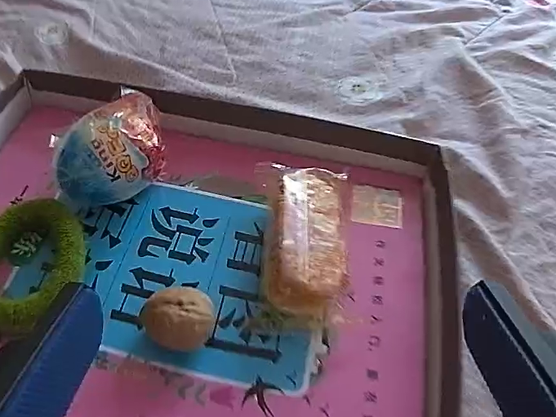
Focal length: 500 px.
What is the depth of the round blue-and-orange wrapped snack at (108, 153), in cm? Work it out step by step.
Real span ≈ 5.5 cm
Edge pixels: (86, 113), (132, 197)
Span in pixels = √((132 − 86)² + (197 − 113)²) = 96 px
Depth = focal length × real span / span in pixels = 500 × 5.5 / 96 = 28.6 cm
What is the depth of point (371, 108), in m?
0.38
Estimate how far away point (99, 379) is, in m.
0.21
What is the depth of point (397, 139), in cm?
32.6
